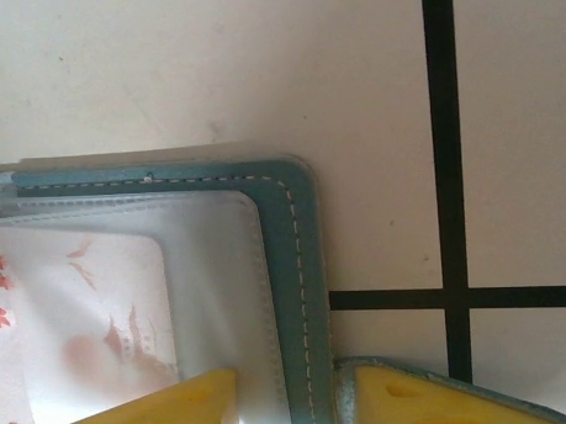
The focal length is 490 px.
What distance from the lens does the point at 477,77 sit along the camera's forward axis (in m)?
0.066

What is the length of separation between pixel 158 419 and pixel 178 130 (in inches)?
1.77

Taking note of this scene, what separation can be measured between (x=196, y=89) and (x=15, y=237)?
0.156 ft

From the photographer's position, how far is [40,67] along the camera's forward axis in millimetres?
83

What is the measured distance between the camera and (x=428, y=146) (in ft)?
0.234

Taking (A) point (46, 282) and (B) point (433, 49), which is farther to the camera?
(A) point (46, 282)

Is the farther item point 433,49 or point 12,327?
point 12,327

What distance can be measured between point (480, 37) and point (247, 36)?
1.28 inches

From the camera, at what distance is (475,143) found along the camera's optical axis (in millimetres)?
70

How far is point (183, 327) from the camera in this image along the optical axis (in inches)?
3.53

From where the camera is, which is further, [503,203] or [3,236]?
[3,236]

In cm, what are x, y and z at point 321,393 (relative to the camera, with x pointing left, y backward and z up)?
(-0.7, -8.9, -3.3)

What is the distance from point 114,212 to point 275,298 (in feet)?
0.106

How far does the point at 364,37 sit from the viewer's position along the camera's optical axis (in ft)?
0.222

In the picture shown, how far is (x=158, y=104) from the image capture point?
80mm

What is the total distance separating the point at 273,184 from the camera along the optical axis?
0.077 m

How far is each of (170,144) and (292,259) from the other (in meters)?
0.028

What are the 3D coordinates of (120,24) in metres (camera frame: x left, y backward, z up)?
(0.025, -0.076, 0.029)

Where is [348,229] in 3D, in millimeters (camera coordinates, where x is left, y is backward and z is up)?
(-11, -80, -3)

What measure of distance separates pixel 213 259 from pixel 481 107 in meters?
0.048

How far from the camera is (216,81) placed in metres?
0.076
